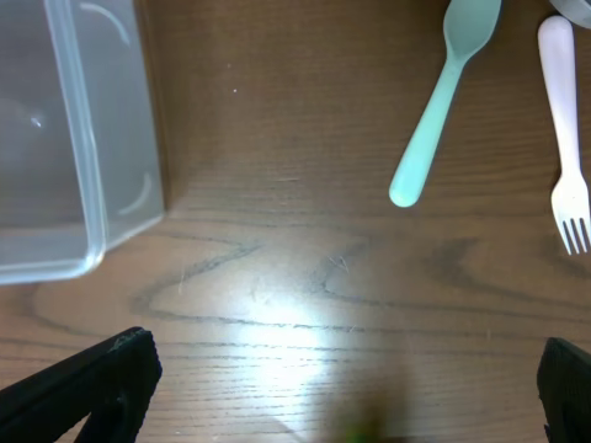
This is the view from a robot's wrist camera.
Which vertical edge of the frame is not the closest one to the white utensil @ column 555, row 35, right or left? left
If the gripper drifted off the white utensil @ column 555, row 35 and ended up over the mint-green plastic spoon @ column 464, row 42, which way did it drift, right or left? left
Which side of the mint-green plastic spoon @ column 464, row 42 is its near side to the gripper, left or right, as the camera sees it? left
